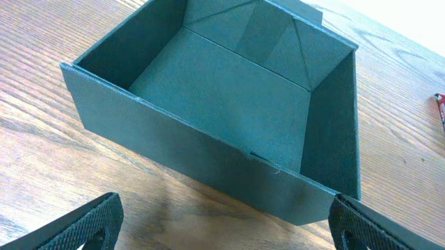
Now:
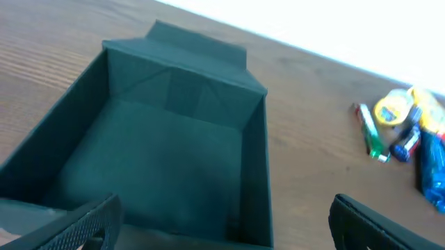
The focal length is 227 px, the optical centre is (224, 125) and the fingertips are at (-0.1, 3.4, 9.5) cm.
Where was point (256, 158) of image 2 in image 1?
[336, 113]
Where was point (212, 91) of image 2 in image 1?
[295, 35]
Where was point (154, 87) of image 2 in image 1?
[232, 21]
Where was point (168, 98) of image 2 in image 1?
[243, 36]
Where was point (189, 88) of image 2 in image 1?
[270, 28]
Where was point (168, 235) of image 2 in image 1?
[247, 153]
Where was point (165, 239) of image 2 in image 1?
[245, 157]
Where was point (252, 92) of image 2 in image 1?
[341, 44]
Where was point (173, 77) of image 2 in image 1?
[256, 11]
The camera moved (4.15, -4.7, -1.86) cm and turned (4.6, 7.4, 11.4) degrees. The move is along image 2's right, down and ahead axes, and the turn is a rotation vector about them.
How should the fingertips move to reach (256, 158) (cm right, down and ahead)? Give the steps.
Match in image 1: (336, 113)
Lens distortion: small
With the camera's turn undone = (336, 113) rotated by (-4.6, -7.4, -11.4) degrees = (299, 113)
Shift in y = 113 − 158 = -45 px
Pixels from centre = 113 − 125 = -12 px
Depth = (focal length × move down − pixels from centre × move ahead) ÷ shift = (227 × (-4.7) − (-12) × (-1.86)) ÷ (-45) = (-1066.9 − 22.32) ÷ (-45) = -1089.22 ÷ (-45) = 24.2 cm
Right of the camera = (x − centre x) × depth ÷ focal length = (256 − 224) × 24.2 ÷ 227 = 3.4 cm
Down from the camera = (y − centre y) × depth ÷ focal length = (158 − 125) × 24.2 ÷ 227 = 3.5 cm
Offset = (right, down, depth) − fingertips = (3.4, 3.5, 24.2) − (-0.1, 3.4, 9.5) = (3.5, 0.1, 14.7) cm
Between the fingers? no
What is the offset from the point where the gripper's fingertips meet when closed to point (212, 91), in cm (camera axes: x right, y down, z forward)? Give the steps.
Match in image 1: (295, 35)
Lens distortion: small
With the camera's turn undone = (295, 35) rotated by (-4.6, -7.4, -11.4) degrees = (246, 49)
Shift in y = 49 − 91 = -42 px
Pixels from centre = 49 − 125 = -76 px
Depth = (focal length × move down − pixels from centre × move ahead) ÷ shift = (227 × (-4.7) − (-76) × (-1.86)) ÷ (-42) = (-1066.9 − 141.36) ÷ (-42) = -1208.26 ÷ (-42) = 28.8 cm
Right of the camera = (x − centre x) × depth ÷ focal length = (212 − 224) × 28.8 ÷ 227 = -1.5 cm
Down from the camera = (y − centre y) × depth ÷ focal length = (91 − 125) × 28.8 ÷ 227 = -4.3 cm
Offset = (right, down, depth) − fingertips = (-1.5, -4.3, 28.8) − (-0.1, 3.4, 9.5) = (-1.4, -7.7, 19.3) cm
Between the fingers? no
